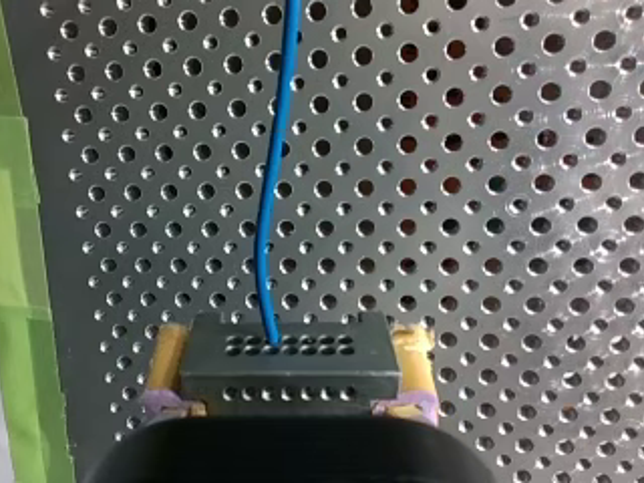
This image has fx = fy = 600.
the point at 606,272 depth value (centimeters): 29.4
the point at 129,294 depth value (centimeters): 32.8
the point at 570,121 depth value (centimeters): 27.6
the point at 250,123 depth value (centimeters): 29.2
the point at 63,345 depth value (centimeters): 34.4
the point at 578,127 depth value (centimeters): 27.6
